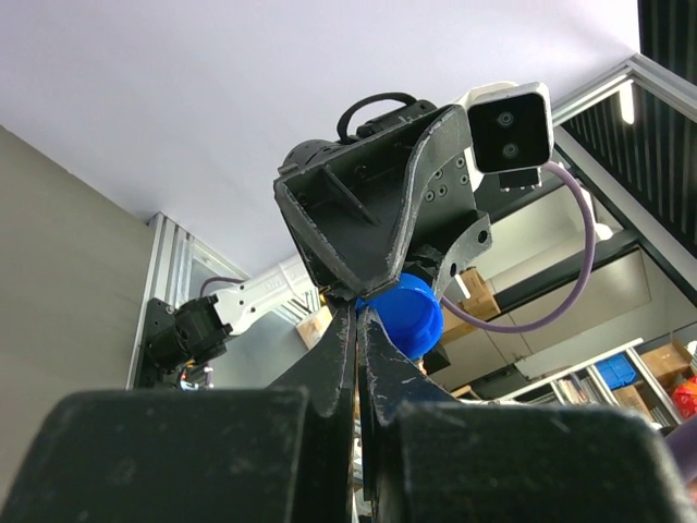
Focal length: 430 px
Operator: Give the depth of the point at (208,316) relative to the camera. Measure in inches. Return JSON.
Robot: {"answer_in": 23.6}
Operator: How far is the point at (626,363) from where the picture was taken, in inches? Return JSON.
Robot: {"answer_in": 130.9}
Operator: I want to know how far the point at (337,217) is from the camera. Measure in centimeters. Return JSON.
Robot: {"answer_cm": 17.9}
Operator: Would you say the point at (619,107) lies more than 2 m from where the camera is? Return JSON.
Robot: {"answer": true}
